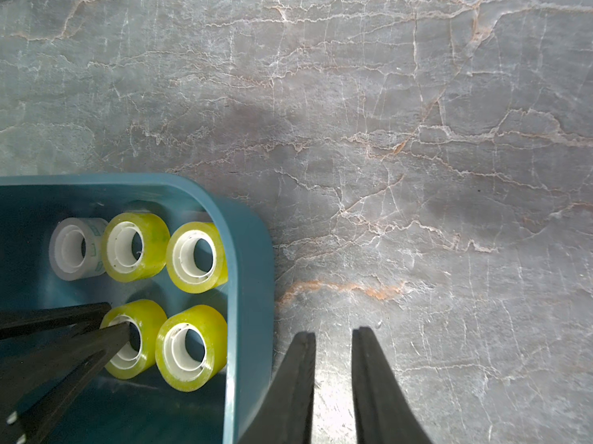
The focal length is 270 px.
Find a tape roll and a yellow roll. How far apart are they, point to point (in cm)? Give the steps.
Tape roll: pixel (184, 372), depth ≈ 18.7 cm
Yellow roll: pixel (195, 280), depth ≈ 18.9 cm
Gap in the image plane ≈ 5.9 cm
Depth gap = 18.9 − 18.7 = 0.2 cm
Distance = √(gap in the image plane² + depth gap²) = √(5.9² + 0.2²) = 5.9 cm
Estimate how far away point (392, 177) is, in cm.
17.7
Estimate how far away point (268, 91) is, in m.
0.20
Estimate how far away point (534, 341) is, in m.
0.15
